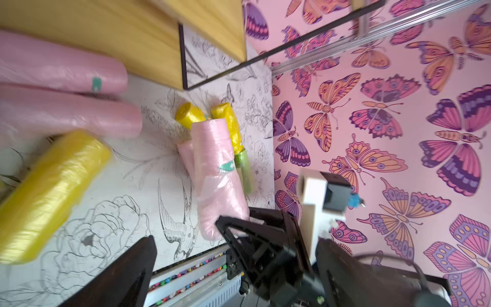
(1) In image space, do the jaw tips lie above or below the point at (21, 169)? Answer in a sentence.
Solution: In the frame, the jaw tips are below the point at (21, 169).
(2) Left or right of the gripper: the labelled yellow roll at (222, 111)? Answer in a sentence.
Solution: For the labelled yellow roll at (222, 111), it's left.
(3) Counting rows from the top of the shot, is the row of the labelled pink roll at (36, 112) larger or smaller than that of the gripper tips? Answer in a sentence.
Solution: The row number is smaller for the labelled pink roll at (36, 112).
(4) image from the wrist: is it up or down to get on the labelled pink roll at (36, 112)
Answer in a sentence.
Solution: Go up.
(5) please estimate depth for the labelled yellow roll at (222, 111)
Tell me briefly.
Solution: Looks like 46.1 centimetres.
